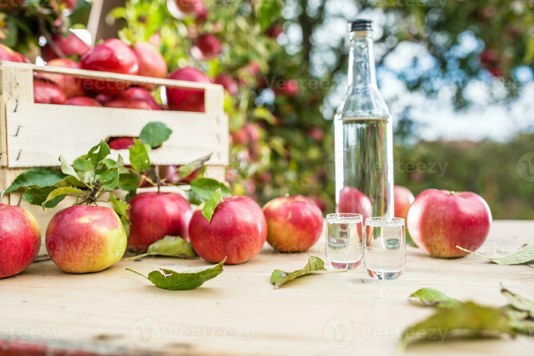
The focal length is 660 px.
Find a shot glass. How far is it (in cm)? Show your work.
Position in the image: (385, 247)
Edges: (385, 217), (385, 279)
Apparent span = 279 - 217 = 62 px
True span ≈ 5.9 cm
Depth = focal length · true span / apparent span = 660 · 5.9 / 62 = 62.8 cm
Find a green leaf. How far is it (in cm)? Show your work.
Position in the image: (458, 322)
Edges: (403, 332), (506, 316)
Apparent span = √((506 - 403)² + (332 - 316)²) = 104 px
True span ≈ 7.6 cm
Depth = focal length · true span / apparent span = 660 · 7.6 / 104 = 48.2 cm
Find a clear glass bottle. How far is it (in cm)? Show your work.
Position in the image: (363, 134)
Edges: (360, 19), (364, 218)
Apparent span = √((364 - 360)² + (218 - 19)²) = 199 px
True span ≈ 23.0 cm
Depth = focal length · true span / apparent span = 660 · 23.0 / 199 = 76.3 cm
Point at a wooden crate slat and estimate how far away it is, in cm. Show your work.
Position in the image: (104, 123)
Edges: (8, 131), (227, 136)
Apparent span = √((227 - 8)² + (136 - 131)²) = 219 px
True span ≈ 25.3 cm
Depth = focal length · true span / apparent span = 660 · 25.3 / 219 = 76.2 cm
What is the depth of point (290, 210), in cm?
76.3
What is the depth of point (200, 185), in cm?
76.2
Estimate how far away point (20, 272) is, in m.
0.669
